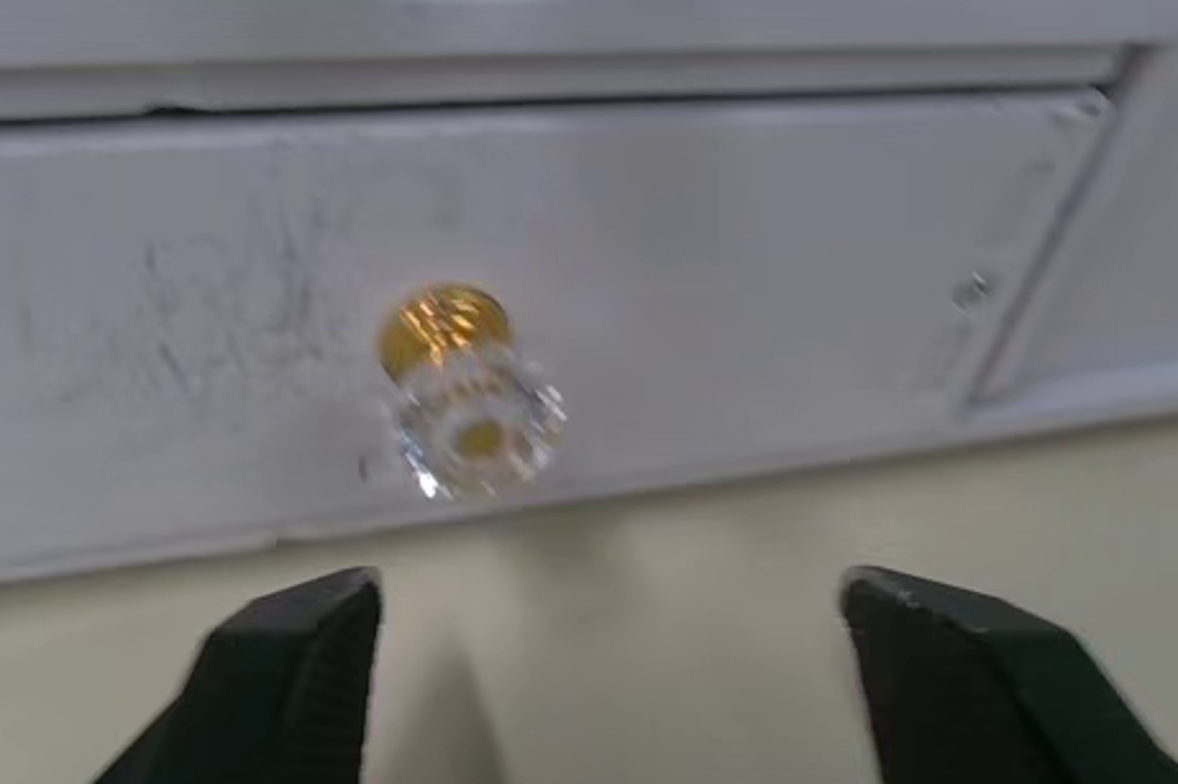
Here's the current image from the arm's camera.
> How long is it, the knob at column 475, row 411?
23 millimeters
> Depth estimate for the knob at column 475, row 411, please.
103 millimeters
> How wide do my fingers need to spread to hold the knob at column 475, row 411?
15 millimeters
